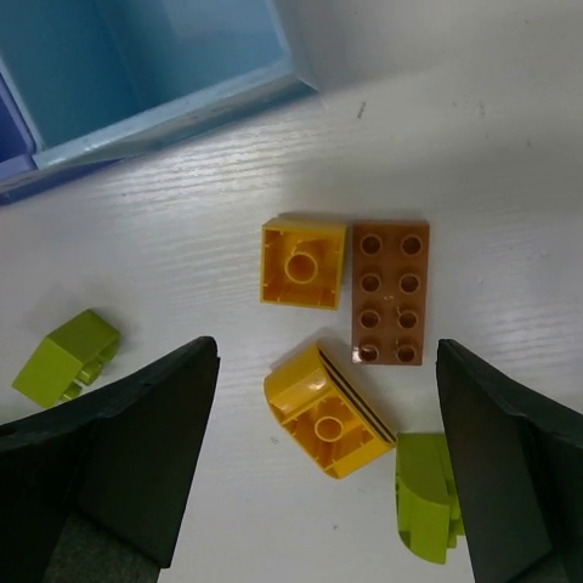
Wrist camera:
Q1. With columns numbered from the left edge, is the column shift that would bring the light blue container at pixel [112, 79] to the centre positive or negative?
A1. Positive

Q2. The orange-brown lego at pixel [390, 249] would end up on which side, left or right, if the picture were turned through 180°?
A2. Left

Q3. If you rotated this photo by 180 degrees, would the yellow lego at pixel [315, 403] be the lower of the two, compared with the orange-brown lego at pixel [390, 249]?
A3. No

